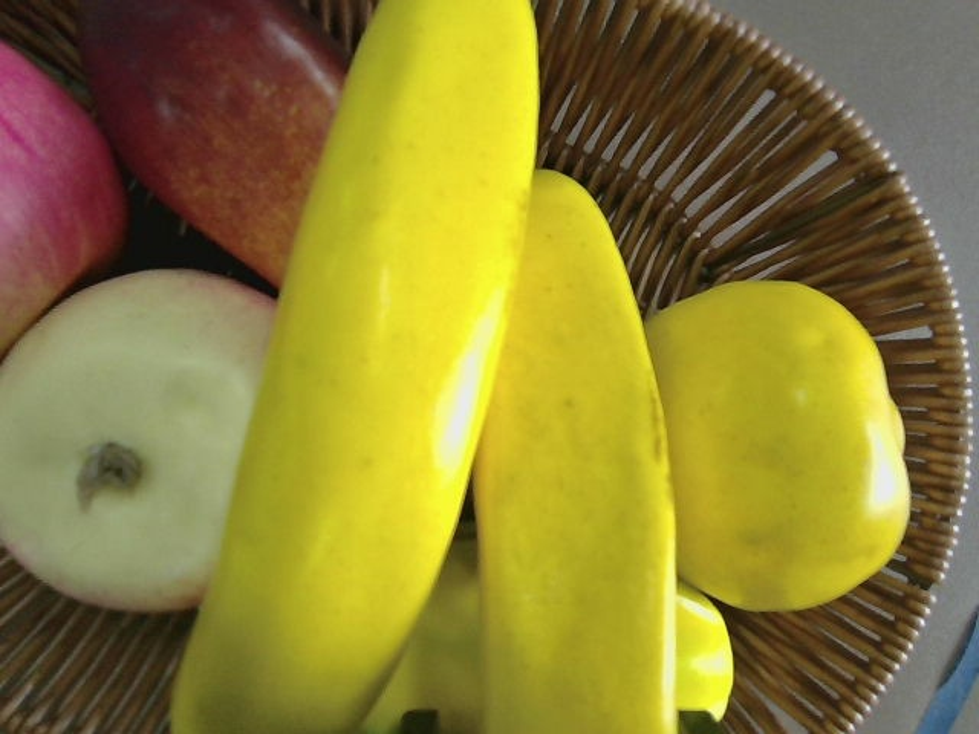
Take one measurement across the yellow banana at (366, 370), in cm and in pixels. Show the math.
True size ≈ 3.5 cm
Endpoints: (271, 345), (485, 403)
Size in pixels = √((485 − 271)² + (403 − 345)²) = 222 px
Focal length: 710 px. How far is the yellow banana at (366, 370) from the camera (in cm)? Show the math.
Depth = focal length × true size / size in pixels = 710 × 3.5 / 222 = 11.2 cm
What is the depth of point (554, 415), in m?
0.118
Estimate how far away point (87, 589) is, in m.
0.143
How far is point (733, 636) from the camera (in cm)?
20.4
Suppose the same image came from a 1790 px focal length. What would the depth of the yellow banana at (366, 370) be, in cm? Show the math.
Depth = focal length × true size / size in pixels = 1790 × 3.5 / 222 = 28.2 cm
